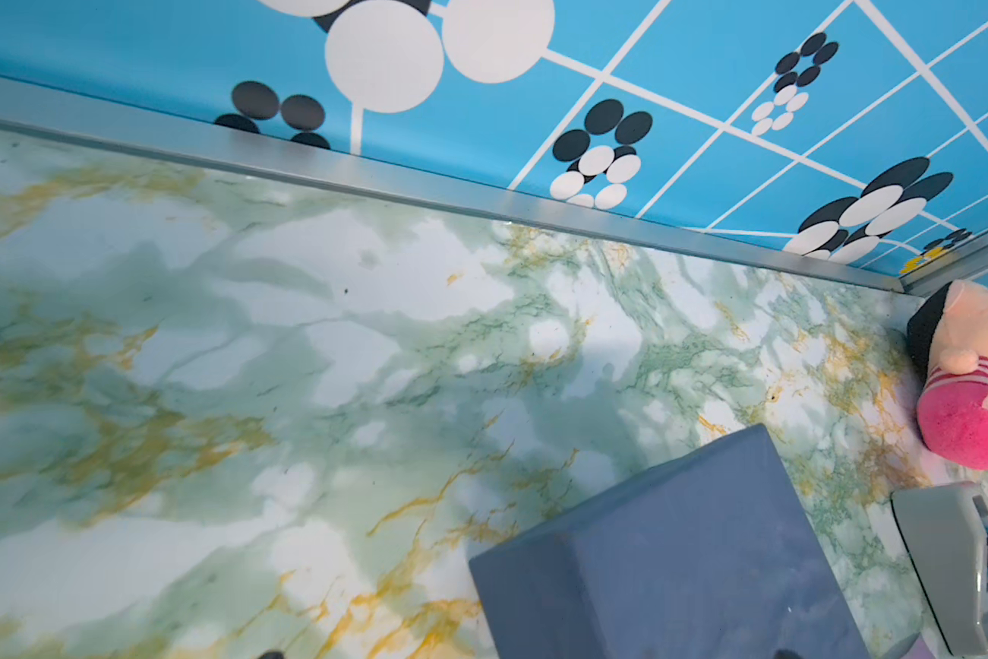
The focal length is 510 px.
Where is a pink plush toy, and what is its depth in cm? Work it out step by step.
Location: (972, 349)
Endpoints: (962, 281), (985, 469)
Size in pixels = sqrt((985 - 962)^2 + (469 - 281)^2) = 189 px
Physical size: about 17.0 cm
Distance = focal length * physical size / size in pixels = 510 * 17.0 / 189 = 45.9 cm
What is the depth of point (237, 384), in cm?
19.6
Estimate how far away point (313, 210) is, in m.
0.237
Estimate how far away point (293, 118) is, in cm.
26.0
